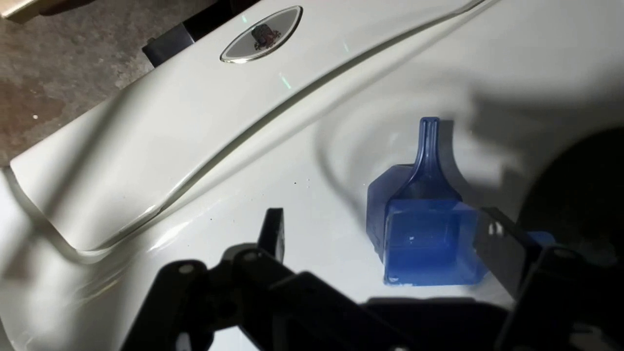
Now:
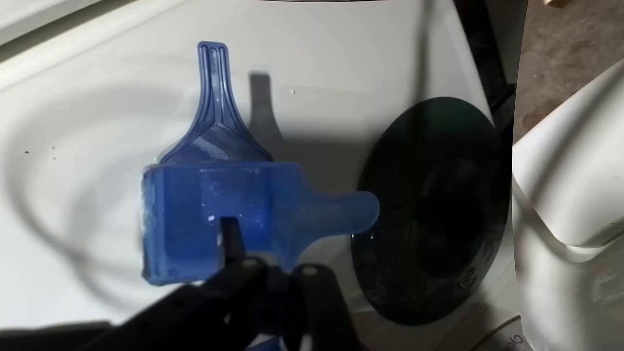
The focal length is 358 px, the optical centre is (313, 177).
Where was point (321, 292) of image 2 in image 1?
on the gripper
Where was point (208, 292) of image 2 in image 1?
on the gripper
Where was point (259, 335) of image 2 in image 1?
on the gripper
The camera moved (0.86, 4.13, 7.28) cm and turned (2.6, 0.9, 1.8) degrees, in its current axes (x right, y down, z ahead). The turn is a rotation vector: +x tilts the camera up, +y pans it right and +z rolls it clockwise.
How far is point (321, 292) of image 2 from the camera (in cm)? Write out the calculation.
In image 1: it moves with the camera, so can't triangulate
Depth by eye ≈ 9.2 cm
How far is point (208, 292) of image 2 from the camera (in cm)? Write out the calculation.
In image 1: it moves with the camera, so can't triangulate
Depth by eye ≈ 10.7 cm
